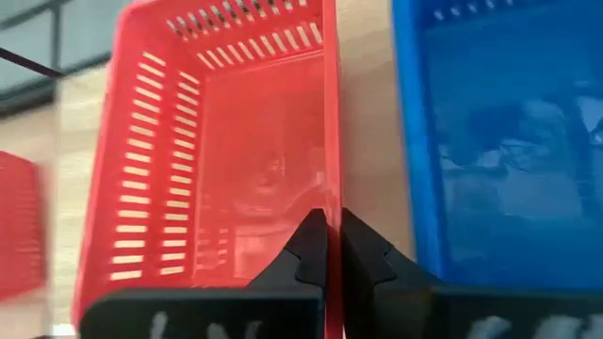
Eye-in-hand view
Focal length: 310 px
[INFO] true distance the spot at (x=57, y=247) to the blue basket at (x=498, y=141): 0.301 m
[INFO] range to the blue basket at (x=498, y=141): 0.157 m
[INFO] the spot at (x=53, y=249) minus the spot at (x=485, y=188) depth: 0.068 m
